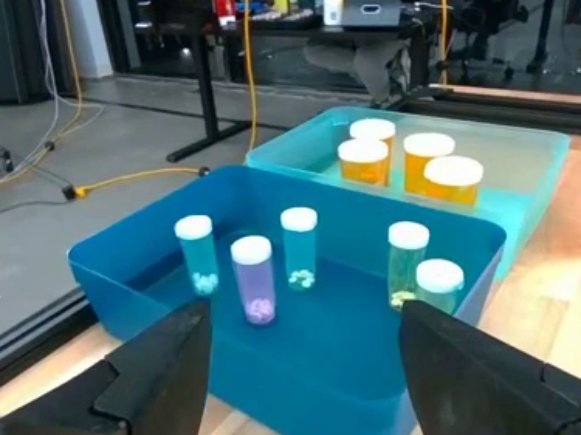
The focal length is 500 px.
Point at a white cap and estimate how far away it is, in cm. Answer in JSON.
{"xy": [437, 271], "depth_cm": 30.3}
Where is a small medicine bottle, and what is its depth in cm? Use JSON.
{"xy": [192, 228], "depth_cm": 38.2}
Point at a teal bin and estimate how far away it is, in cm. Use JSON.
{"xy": [316, 363], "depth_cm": 33.6}
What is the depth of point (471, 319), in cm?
31.0
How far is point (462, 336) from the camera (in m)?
0.085
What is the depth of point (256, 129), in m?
3.478
